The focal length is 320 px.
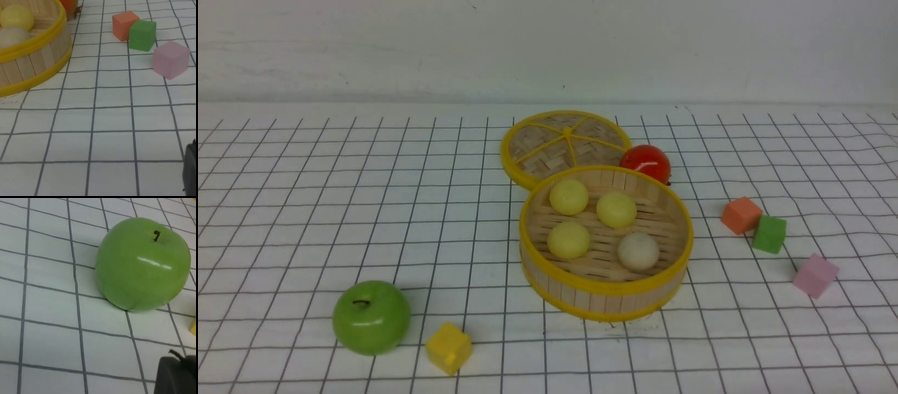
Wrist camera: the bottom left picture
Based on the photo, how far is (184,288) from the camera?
360mm

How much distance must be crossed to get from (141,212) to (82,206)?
8.9cm

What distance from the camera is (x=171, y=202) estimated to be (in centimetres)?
50.8

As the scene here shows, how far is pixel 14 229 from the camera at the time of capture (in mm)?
317

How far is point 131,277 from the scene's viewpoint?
0.26 metres

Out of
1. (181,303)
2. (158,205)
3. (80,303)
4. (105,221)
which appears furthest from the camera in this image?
(158,205)

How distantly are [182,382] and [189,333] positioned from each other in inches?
8.66

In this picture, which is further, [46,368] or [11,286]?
[11,286]

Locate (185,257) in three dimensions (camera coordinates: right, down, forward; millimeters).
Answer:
(69, -31, 274)

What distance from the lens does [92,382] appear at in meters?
0.23

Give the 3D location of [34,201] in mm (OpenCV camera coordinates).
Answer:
(-72, -108, 366)

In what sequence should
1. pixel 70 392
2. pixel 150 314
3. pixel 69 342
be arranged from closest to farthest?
pixel 70 392 → pixel 69 342 → pixel 150 314

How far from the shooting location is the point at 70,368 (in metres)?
0.23

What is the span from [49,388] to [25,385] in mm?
16

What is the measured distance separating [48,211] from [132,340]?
0.586 ft

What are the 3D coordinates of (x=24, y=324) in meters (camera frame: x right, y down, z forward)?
(-0.056, 0.022, 0.243)

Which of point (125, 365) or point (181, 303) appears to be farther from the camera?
point (181, 303)

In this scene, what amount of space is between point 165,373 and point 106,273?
168mm

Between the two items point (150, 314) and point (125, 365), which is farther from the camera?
point (150, 314)

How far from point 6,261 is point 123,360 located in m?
0.13

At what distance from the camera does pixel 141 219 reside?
0.28 meters

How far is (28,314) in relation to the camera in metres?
0.25

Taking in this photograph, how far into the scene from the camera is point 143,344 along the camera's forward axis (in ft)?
0.91
